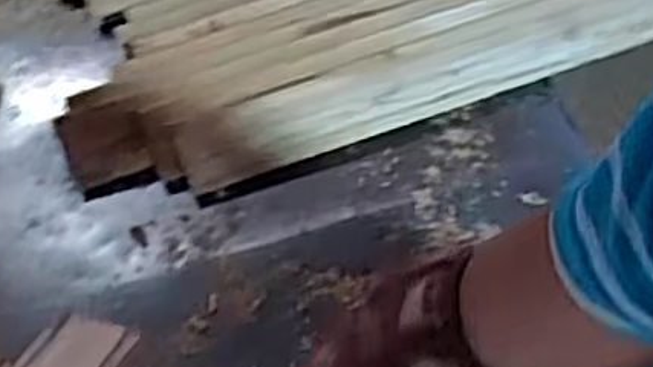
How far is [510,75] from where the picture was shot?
0.91m

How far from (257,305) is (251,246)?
0.06 meters

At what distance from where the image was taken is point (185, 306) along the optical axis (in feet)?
2.75

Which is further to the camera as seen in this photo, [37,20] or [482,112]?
[37,20]

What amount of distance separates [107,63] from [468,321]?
651mm

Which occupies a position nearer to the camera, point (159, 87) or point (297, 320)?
point (297, 320)

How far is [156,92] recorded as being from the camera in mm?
893

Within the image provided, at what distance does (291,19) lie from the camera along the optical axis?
0.92m

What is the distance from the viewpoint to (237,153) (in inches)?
34.89

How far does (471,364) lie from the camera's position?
389 millimetres

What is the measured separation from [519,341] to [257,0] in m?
0.61

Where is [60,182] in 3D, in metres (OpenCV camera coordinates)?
(-0.237, -0.001, 0.925)

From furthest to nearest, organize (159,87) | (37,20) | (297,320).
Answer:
(37,20)
(159,87)
(297,320)

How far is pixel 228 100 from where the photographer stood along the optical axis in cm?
88.8

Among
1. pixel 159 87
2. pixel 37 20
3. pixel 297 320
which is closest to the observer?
pixel 297 320

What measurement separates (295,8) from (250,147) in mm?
134

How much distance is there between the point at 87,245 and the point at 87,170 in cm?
7.2

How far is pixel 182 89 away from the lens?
35.14 inches

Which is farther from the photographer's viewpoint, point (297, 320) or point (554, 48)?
point (554, 48)

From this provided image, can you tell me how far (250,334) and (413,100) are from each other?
0.25 metres

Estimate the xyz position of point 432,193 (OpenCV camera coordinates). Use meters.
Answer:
(0.090, 0.008, 0.873)

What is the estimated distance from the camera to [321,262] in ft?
2.76

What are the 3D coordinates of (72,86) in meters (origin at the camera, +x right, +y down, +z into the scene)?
(-0.236, -0.090, 0.968)
